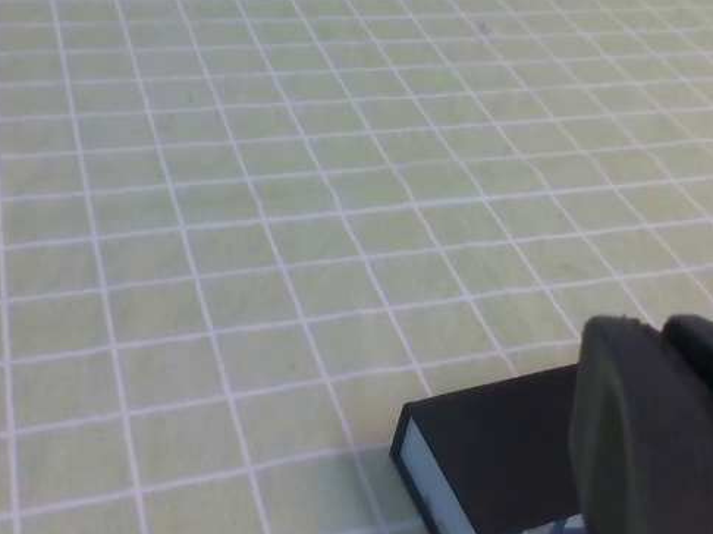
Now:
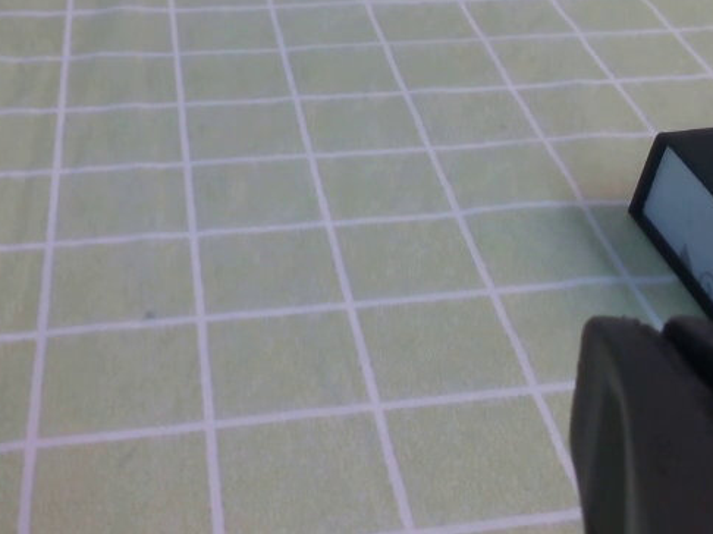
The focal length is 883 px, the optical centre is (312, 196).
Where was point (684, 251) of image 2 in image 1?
[427, 498]
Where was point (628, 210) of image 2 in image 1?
[389, 452]
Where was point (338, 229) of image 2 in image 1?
[145, 496]
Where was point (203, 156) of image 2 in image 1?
[26, 422]
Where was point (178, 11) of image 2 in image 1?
[6, 248]
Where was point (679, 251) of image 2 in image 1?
[424, 497]
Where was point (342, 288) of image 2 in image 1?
out of view
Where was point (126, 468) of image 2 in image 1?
out of view
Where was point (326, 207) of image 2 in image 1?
[136, 472]
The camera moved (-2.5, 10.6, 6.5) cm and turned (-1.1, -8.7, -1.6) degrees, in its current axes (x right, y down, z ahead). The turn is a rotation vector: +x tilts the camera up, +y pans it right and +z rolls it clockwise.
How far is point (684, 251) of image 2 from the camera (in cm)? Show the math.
Same point in image 1: (427, 498)
Lens distortion: small
Corrected for the turn = (427, 498) rotated by (1.1, 8.7, 1.6) degrees = (557, 493)
Shift in y = 493 - 251 = 242 px
Pixels from centre = 493 - 196 = 297 px
Depth = (focal length × move down - pixels from centre × move ahead) / shift = (883 × 10.6 - 297 × 6.5) / 242 = (9359.8 - 1930.5) / 242 = 7429.3 / 242 = 30.7 cm
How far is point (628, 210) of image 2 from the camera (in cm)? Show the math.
Same point in image 1: (389, 452)
Lens distortion: small
Corrected for the turn = (389, 452) rotated by (1.1, 8.7, 1.6) degrees = (519, 444)
Shift in y = 444 - 210 = 234 px
Pixels from centre = 444 - 196 = 248 px
Depth = (focal length × move down - pixels from centre × move ahead) / shift = (883 × 10.6 - 248 × 6.5) / 234 = (9359.8 - 1612) / 234 = 7747.8 / 234 = 33.1 cm
